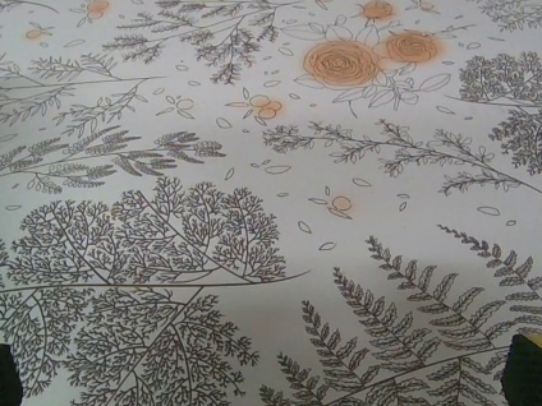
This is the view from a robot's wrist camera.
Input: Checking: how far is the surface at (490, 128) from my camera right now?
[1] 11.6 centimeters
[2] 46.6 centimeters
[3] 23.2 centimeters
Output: [3] 23.2 centimeters
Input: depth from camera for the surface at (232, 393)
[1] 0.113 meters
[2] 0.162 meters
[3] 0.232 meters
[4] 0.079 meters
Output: [2] 0.162 meters
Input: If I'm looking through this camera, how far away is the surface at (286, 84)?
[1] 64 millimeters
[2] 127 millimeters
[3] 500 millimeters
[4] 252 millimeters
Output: [4] 252 millimeters
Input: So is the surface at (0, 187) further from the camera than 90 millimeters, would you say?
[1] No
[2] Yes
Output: [2] Yes
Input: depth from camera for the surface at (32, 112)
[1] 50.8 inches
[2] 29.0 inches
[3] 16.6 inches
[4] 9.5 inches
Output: [4] 9.5 inches
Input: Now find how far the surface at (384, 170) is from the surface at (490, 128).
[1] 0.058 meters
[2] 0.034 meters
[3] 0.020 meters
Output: [1] 0.058 meters
